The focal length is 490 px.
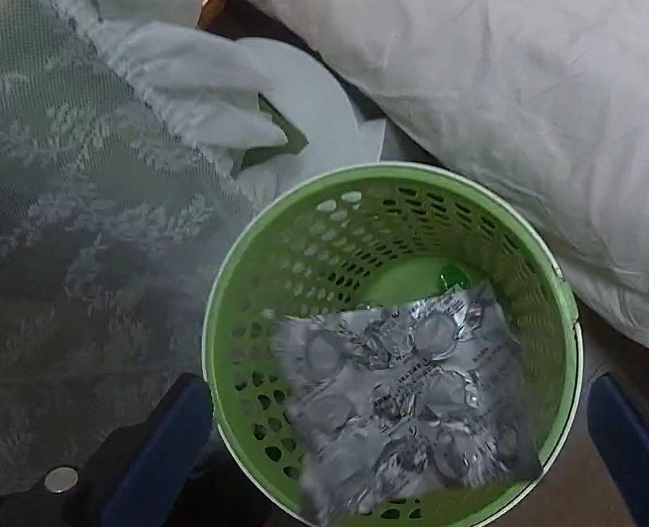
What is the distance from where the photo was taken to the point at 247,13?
54.7cm

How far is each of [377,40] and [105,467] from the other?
40.0 cm

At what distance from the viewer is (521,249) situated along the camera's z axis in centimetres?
30.4

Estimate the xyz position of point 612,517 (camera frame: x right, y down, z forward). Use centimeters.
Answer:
(50.5, 47.9, 69.4)

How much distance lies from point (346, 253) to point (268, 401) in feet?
0.531

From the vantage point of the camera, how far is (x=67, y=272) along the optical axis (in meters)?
0.352

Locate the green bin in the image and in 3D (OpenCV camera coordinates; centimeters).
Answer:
[257,358], at (-5.8, 8.0, 40.9)

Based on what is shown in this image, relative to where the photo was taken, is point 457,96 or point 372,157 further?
point 372,157

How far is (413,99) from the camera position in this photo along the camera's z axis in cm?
39.9

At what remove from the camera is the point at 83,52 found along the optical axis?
22.4 cm

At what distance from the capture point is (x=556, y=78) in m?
0.322

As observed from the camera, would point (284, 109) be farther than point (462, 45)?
Yes

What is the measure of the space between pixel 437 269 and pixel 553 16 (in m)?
0.314

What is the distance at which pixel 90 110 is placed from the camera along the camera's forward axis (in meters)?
0.259

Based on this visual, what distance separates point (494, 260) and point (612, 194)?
13.8 cm

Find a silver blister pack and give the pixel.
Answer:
(408,382)

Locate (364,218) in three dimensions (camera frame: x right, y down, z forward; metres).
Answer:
(0.034, -0.038, 0.410)

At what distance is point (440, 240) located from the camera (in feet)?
1.574

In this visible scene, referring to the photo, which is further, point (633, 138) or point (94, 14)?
point (633, 138)
